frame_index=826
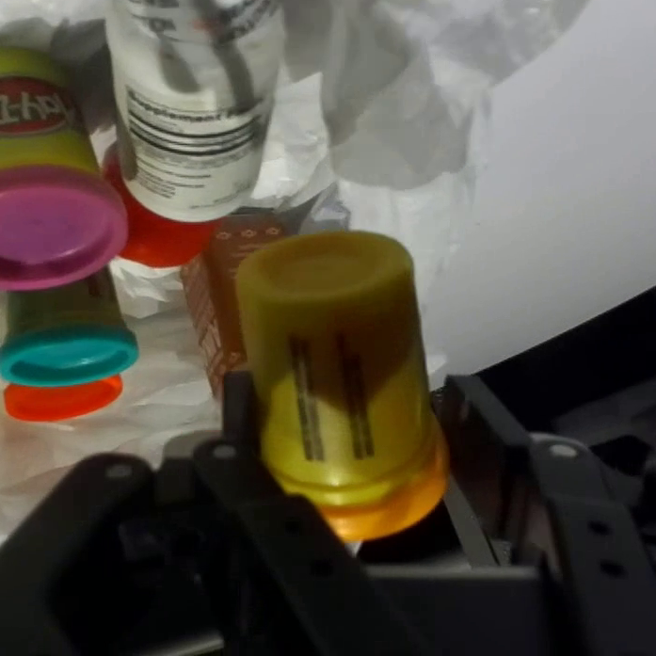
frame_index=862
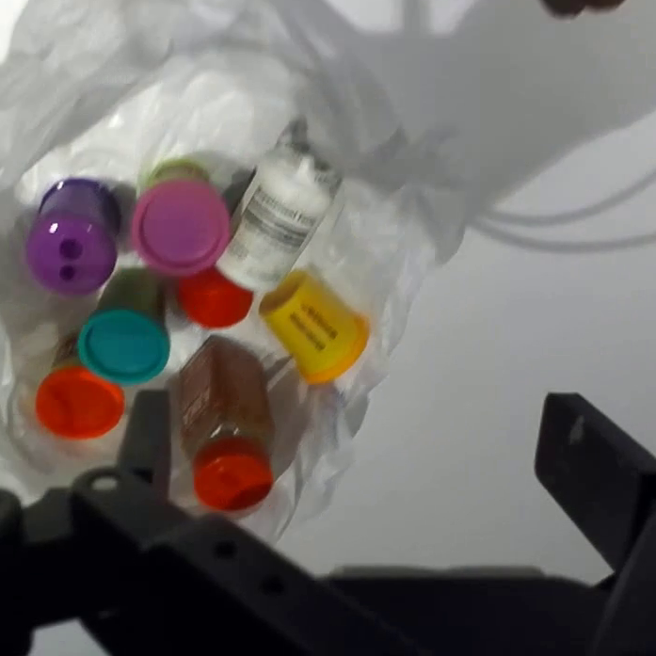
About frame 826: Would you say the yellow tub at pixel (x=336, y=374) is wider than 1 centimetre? yes
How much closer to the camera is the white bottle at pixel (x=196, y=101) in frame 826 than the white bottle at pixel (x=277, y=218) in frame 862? 18.9 centimetres
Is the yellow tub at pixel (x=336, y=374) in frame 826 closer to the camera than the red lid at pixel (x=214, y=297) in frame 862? yes
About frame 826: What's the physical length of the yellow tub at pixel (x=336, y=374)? 6.7 centimetres
